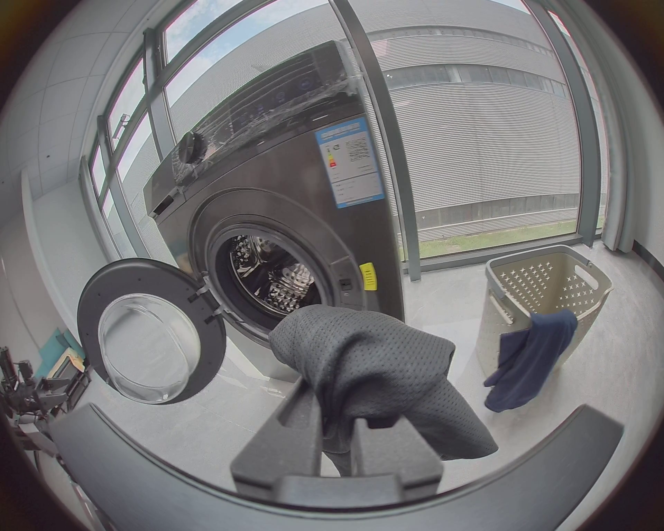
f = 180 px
**What's the distance to the spot at [389, 273] from the camera position? Use m.**
0.286

**Seen from the camera, which is farther off, the spot at [341, 226] or the spot at [460, 145]?**
spot at [460, 145]

**Is the spot at [233, 404] more in the foreground than the spot at [467, 244]?**
yes

**Depth of the spot at [271, 122] from the viewer? Use m.**
0.199

**depth of the spot at [409, 319]
Use m.**
0.774

**Report the point-to-point distance between the spot at [341, 226] and the spot at [233, 404]. Use m.**
0.860

